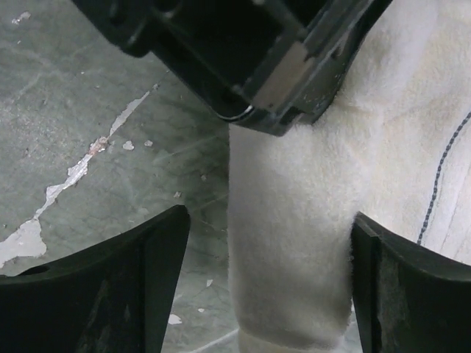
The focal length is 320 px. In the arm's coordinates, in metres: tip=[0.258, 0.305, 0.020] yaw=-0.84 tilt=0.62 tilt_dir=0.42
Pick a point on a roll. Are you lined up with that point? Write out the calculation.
Roll: pixel (304, 242)
Going straight down, the gripper lands at: (263, 215)
Error right in the picture ~ 0.011 m
Error up in the picture ~ 0.001 m
Picture right, in the arm's axes = (cos(yaw), sin(yaw)) = (cos(-0.84), sin(-0.84)) = (0.667, -0.745)
Picture up, in the arm's axes = (-sin(yaw), cos(yaw)) = (0.745, 0.667)
Move = error right * picture right + error up * picture up = 0.011 * (0.667, -0.745) + 0.001 * (0.745, 0.667) = (0.008, -0.008) m
New position = tip + move = (0.258, 0.305) + (0.008, -0.008) = (0.266, 0.297) m
Distance to move = sqrt(0.008**2 + (-0.008)**2) = 0.011 m
Lined up (within 0.02 m)? 0.011 < 0.02, so yes
